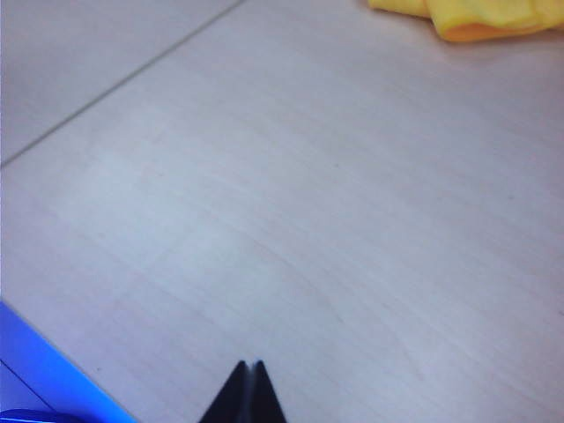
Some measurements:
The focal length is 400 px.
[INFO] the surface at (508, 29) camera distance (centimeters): 35
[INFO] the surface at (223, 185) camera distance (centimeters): 25
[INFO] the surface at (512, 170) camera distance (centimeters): 28
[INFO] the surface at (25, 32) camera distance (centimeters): 30
